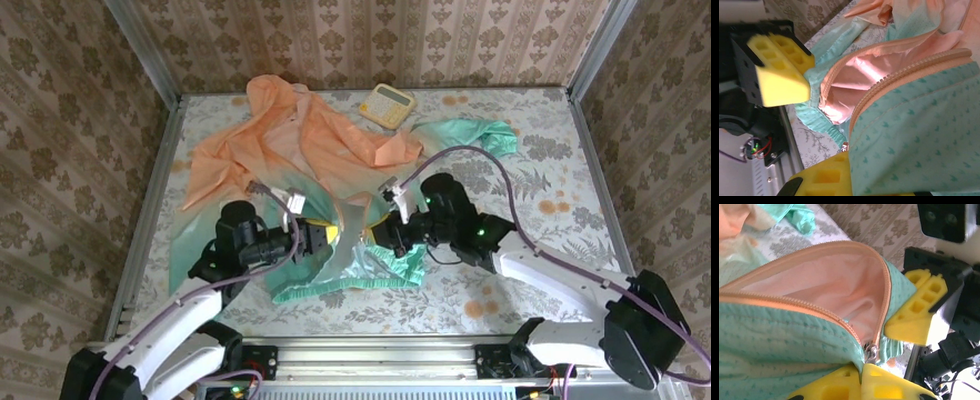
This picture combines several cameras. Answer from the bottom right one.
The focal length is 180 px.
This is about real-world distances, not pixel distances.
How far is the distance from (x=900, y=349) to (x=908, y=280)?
2.38 inches

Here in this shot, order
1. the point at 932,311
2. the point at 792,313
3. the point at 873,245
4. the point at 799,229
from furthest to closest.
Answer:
the point at 873,245
the point at 799,229
the point at 932,311
the point at 792,313

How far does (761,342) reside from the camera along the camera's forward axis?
0.305 ft

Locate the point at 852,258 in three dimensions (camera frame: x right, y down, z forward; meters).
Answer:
(0.003, -0.037, 0.158)

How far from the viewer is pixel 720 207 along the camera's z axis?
0.331m

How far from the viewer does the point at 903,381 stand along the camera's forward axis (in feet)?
0.230

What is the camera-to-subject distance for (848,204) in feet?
2.502

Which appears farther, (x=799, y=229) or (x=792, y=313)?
(x=799, y=229)

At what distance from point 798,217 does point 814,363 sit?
0.518 meters

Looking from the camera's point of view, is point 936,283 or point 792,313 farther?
point 936,283

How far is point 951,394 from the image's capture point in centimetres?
47.8

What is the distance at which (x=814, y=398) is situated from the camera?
62mm

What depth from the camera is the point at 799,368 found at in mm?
98

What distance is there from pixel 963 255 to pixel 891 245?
59.9 cm

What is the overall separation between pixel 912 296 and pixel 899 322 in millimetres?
26

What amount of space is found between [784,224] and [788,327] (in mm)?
488

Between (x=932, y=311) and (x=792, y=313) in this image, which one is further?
(x=932, y=311)

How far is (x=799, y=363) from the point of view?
9.7 cm

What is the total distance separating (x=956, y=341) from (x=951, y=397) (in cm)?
18.8

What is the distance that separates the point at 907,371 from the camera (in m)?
0.440

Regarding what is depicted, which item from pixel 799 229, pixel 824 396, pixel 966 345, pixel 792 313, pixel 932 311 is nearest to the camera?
pixel 824 396

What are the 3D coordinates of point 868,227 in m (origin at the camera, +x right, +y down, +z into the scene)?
(0.077, -0.303, 0.751)

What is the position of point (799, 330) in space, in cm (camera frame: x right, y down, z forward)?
(-2.4, 1.4, 9.0)
